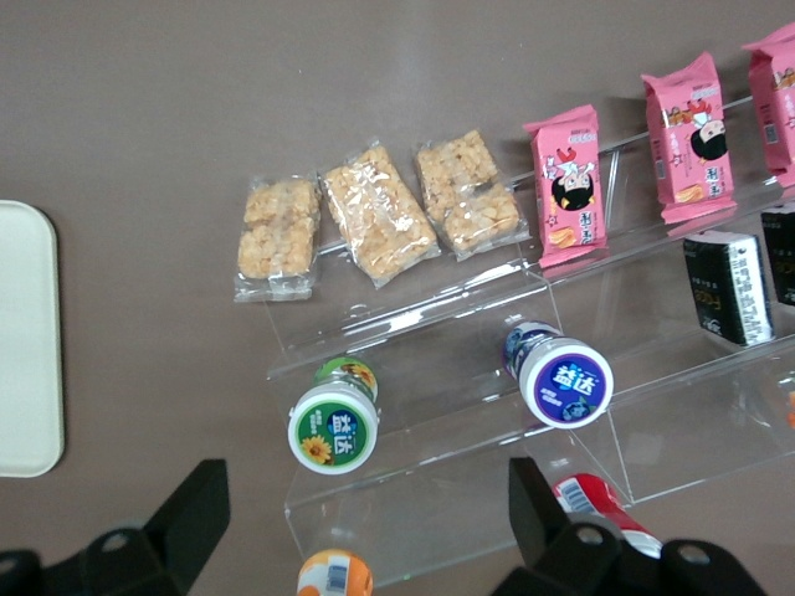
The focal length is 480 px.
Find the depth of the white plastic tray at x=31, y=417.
46.3 cm
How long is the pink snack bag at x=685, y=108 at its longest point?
11.7 cm
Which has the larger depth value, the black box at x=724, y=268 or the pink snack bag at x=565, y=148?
The pink snack bag
